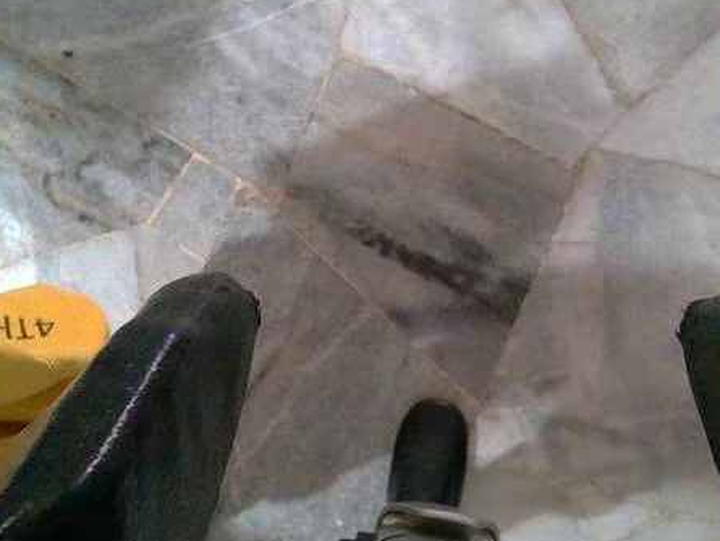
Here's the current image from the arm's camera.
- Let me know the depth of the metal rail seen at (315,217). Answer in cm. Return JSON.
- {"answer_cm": null}
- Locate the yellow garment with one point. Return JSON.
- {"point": null}
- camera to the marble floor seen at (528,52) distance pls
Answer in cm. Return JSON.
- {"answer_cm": 66.6}
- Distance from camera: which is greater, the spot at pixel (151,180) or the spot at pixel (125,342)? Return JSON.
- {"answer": "spot at pixel (151,180)"}
